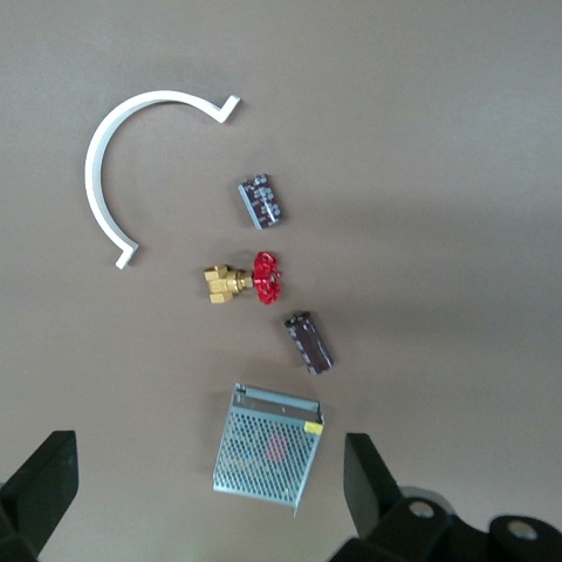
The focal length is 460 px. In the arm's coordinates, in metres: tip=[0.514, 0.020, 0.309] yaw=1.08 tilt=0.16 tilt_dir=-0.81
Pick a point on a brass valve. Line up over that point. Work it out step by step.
Brass valve: at (226, 281)
Spot straight below the gripper: (243, 276)
Offset right in the picture ≈ -0.018 m
Offset up in the picture ≈ -0.005 m
Picture right, in the arm's axes = (cos(yaw), sin(yaw)) = (cos(1.08), sin(1.08)) = (0.471, 0.882)
Picture up, in the arm's axes = (-sin(yaw), cos(yaw)) = (-0.882, 0.471)
Move = offset right × picture right + offset up × picture up = -0.018 × (0.471, 0.882) + (-0.005) × (-0.882, 0.471) = (-0.004, -0.018) m
Target = tip + move = (0.514, 0.020) + (-0.004, -0.018) = (0.510, 0.002) m
Distance to move = √((-0.004)² + (-0.018)²) = 0.018 m
Lined up already (within 0.02 m)? 0.018 < 0.02, so yes
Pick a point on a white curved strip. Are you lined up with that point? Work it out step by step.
White curved strip: at (93, 164)
Spot straight below the gripper: (243, 276)
Offset right in the picture ≈ -0.142 m
Offset up in the picture ≈ 0.111 m
Picture right, in the arm's axes = (cos(yaw), sin(yaw)) = (cos(1.08), sin(1.08)) = (0.471, 0.882)
Picture up, in the arm's axes = (-sin(yaw), cos(yaw)) = (-0.882, 0.471)
Move = offset right × picture right + offset up × picture up = -0.142 × (0.471, 0.882) + 0.111 × (-0.882, 0.471) = (-0.165, -0.073) m
Target = tip + move = (0.514, 0.020) + (-0.165, -0.073) = (0.349, -0.053) m
Distance to move = √((-0.165)² + (-0.073)²) = 0.180 m
Lined up (within 0.02 m)? 0.180 ≥ 0.02, so no
